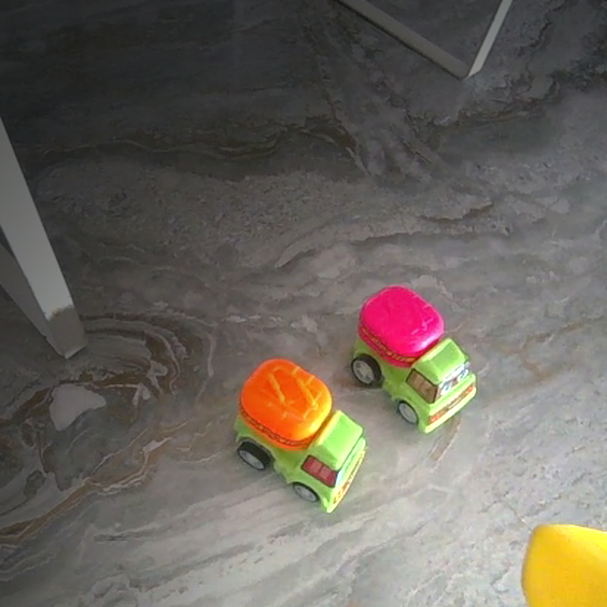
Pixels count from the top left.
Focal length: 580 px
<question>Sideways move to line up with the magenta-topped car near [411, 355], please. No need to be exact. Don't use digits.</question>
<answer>Right by sixty-seven millimetres.</answer>
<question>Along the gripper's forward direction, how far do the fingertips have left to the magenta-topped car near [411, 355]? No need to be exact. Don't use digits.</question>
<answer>One hundred twenty-two millimetres.</answer>
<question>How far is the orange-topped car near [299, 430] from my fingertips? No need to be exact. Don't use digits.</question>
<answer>One hundred two millimetres.</answer>
